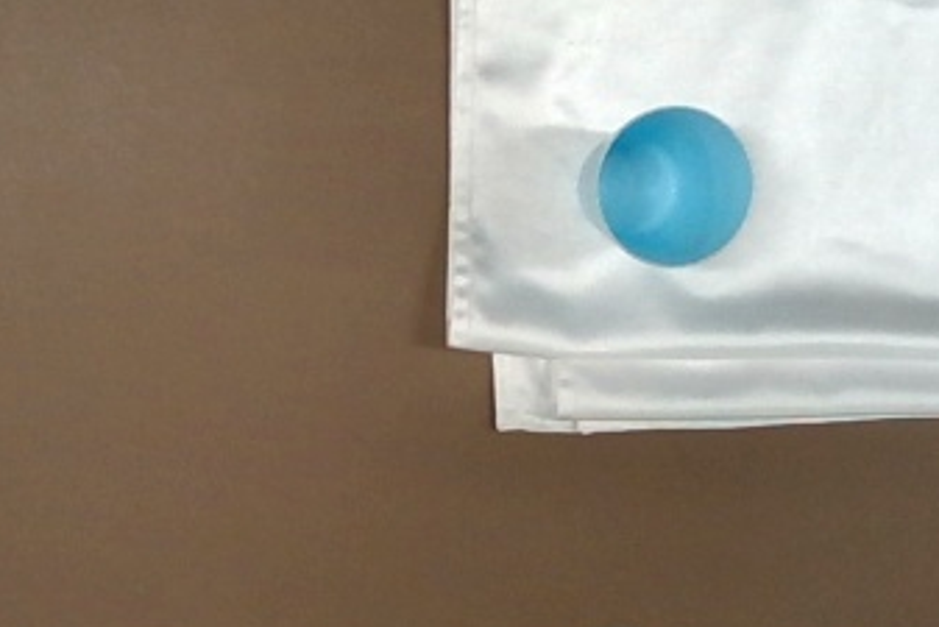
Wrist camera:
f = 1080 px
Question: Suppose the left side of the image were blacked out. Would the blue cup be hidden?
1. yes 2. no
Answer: 2. no

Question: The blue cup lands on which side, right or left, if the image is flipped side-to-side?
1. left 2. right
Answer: 1. left

